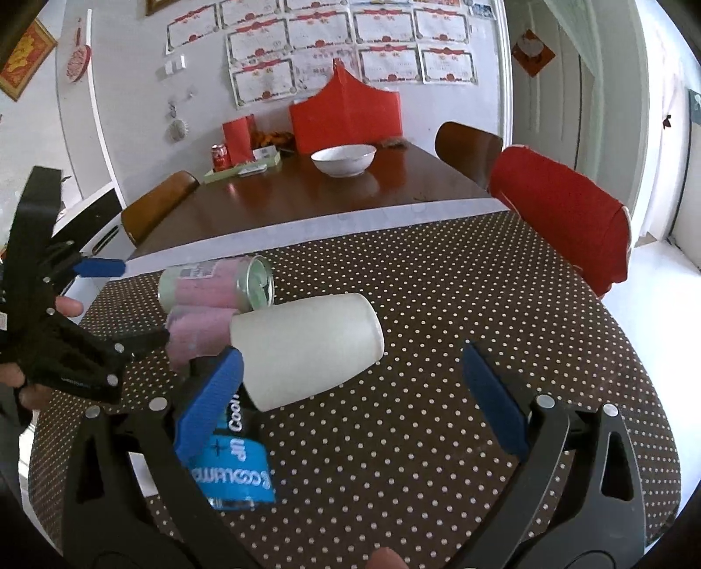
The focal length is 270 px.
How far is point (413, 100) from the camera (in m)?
1.03
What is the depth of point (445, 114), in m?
1.07
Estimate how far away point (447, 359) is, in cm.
22.1
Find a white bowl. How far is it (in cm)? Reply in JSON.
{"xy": [346, 160], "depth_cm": 60.8}
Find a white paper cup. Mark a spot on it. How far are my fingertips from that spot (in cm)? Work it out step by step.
Where the fingertips would meet: pixel (354, 344), depth ≈ 12.9 cm
White paper cup: pixel (300, 348), depth ≈ 17.2 cm
Forward = object depth − fingertip depth = 17.2 − 12.9 = 4.3 cm
Right of the fingertips ≈ -3.6 cm
Down from the fingertips ≈ 1.6 cm
Distance = √(forward² + right² + down²) = √(4.3² + (-3.6)² + 1.6²) = 5.8 cm
